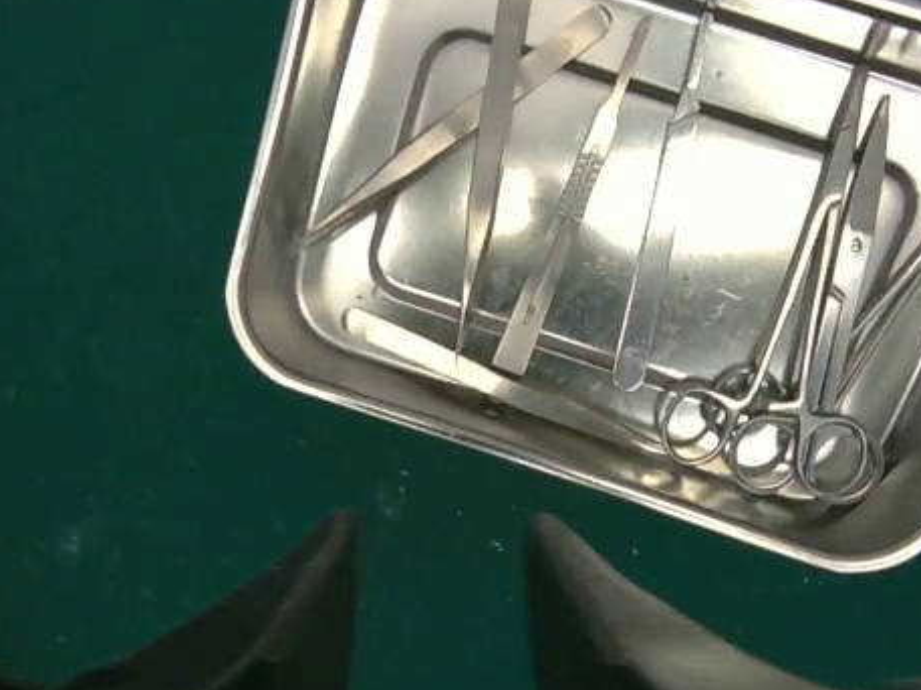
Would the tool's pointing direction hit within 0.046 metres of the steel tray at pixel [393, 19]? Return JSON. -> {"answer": true}
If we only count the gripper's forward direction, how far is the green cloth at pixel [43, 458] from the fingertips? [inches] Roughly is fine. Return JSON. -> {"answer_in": 5}
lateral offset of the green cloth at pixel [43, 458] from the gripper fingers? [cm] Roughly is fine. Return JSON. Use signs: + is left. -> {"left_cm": 17}
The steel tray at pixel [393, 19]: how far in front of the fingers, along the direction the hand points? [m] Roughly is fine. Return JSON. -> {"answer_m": 0.20}
